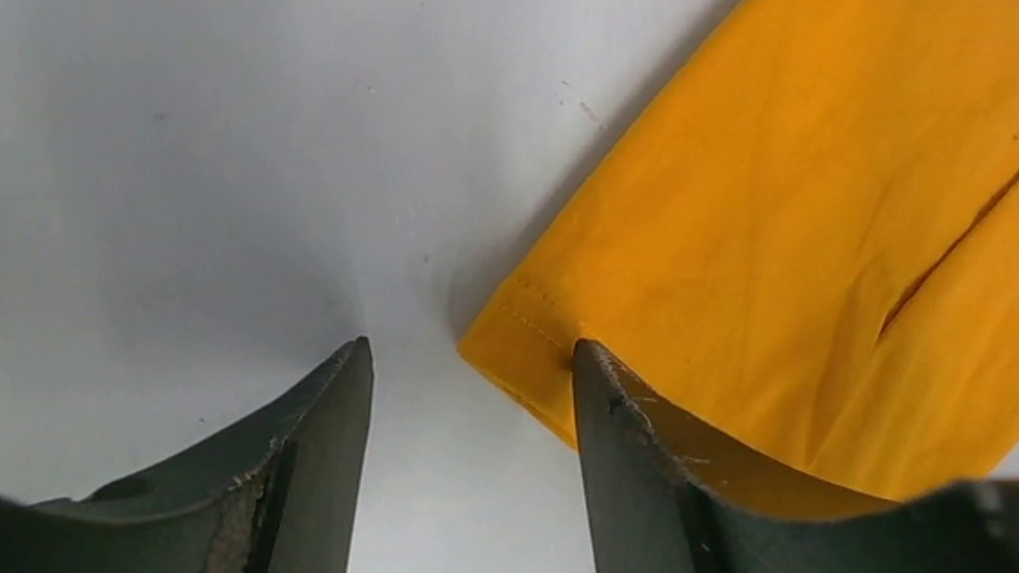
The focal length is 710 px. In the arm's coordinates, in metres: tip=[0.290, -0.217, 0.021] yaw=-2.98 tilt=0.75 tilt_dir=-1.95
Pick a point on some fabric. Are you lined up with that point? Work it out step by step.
Fabric: pixel (805, 245)
Spot straight below the gripper: (444, 339)
Offset right in the picture ≈ 0.108 m
Offset up in the picture ≈ 0.012 m
Picture right, in the arm's axes = (cos(yaw), sin(yaw)) = (cos(-2.98), sin(-2.98)) = (-0.987, -0.161)
Picture up, in the arm's axes = (-sin(yaw), cos(yaw)) = (0.161, -0.987)
Move = offset right × picture right + offset up × picture up = 0.108 × (-0.987, -0.161) + 0.012 × (0.161, -0.987) = (-0.105, -0.029) m
Target = tip + move = (0.290, -0.217) + (-0.105, -0.029) = (0.185, -0.246) m
Length of the move = √((-0.105)² + (-0.029)²) = 0.109 m
Lined up (within 0.02 m)? 0.109 ≥ 0.02, so no
